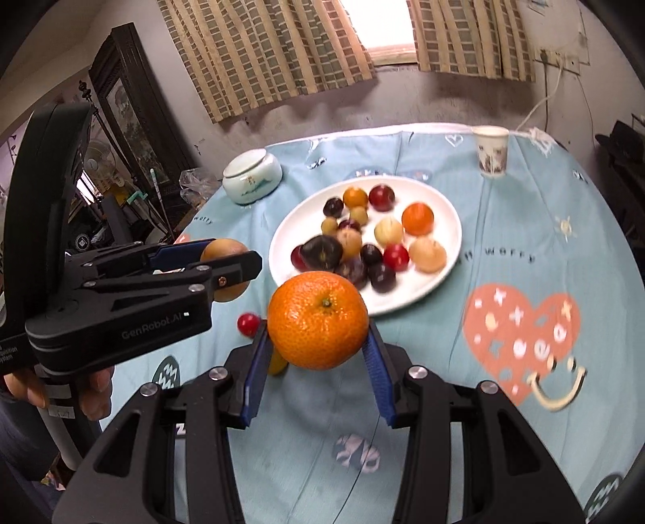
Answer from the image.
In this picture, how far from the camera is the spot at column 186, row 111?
Somewhere near 115.9 cm.
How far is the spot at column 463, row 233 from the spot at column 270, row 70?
I get 98.8 cm.
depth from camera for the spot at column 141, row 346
Maybe 6.9 cm.
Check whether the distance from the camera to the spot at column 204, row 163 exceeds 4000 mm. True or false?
False
